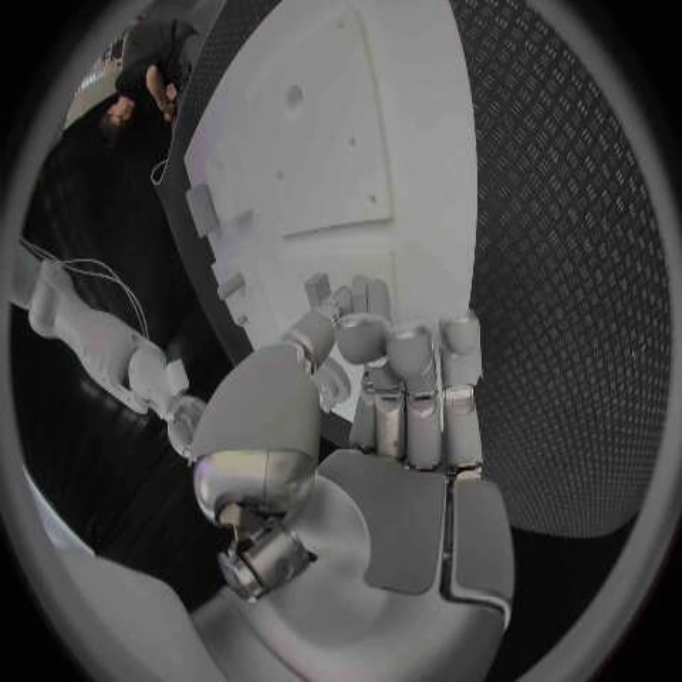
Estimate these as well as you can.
[INFO] point column 452, row 192 depth estimate: 8 cm
[INFO] distance between point column 452, row 192 and point column 274, row 161: 13 cm
[INFO] deeper object, point column 284, row 296 vs point column 452, row 287: point column 284, row 296
[INFO] point column 233, row 196 behind point column 347, row 201 (depth): 6 cm
[INFO] point column 418, row 159 depth from viewpoint: 8 cm
